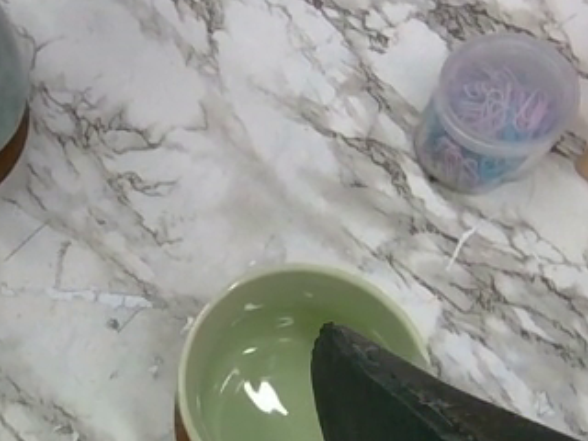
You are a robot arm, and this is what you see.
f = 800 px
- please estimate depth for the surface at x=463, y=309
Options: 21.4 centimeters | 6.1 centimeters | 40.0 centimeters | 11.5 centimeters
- 40.0 centimeters
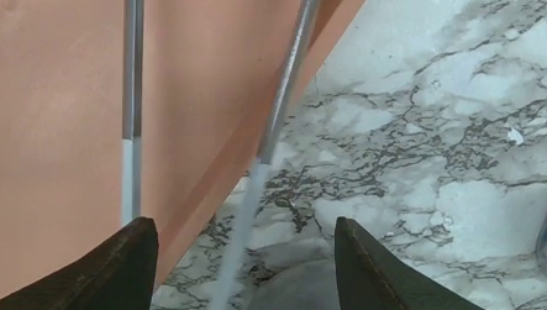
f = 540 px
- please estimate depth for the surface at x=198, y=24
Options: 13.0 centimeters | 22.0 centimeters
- 22.0 centimeters
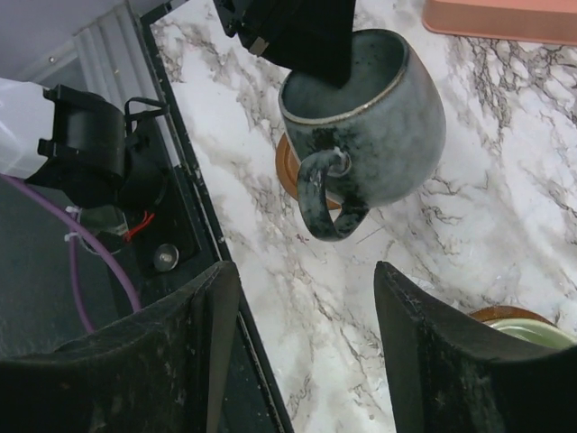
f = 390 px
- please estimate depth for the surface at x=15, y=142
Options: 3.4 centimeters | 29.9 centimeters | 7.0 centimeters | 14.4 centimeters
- 29.9 centimeters
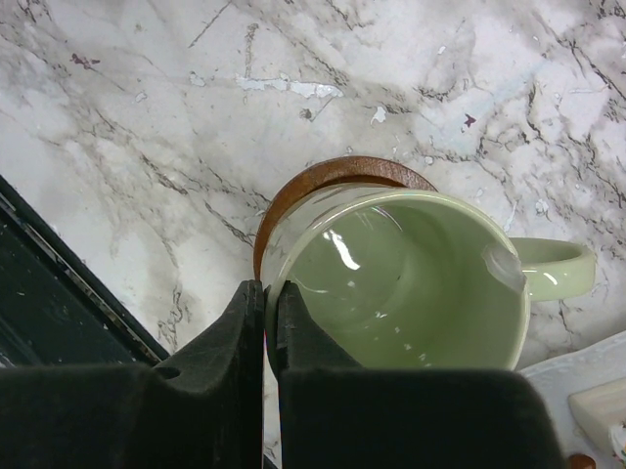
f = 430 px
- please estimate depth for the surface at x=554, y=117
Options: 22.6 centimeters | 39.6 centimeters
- 22.6 centimeters
